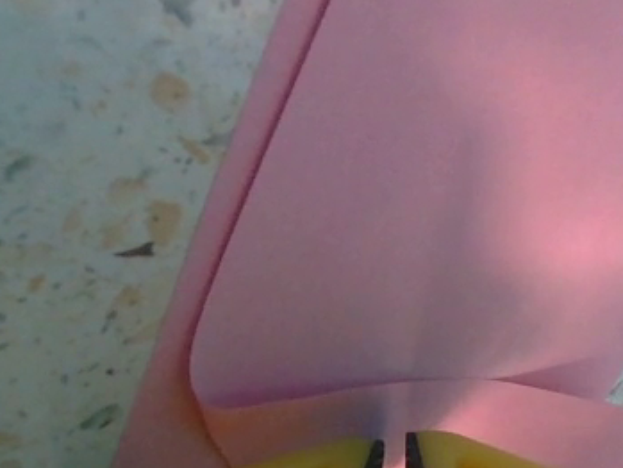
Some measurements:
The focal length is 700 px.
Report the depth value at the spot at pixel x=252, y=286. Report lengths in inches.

2.7

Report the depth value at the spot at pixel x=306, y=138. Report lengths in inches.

2.5

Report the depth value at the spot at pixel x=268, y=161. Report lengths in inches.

2.5

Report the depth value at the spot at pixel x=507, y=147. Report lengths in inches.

3.2

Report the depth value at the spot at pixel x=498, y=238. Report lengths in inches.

3.5

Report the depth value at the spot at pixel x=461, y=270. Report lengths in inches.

3.5

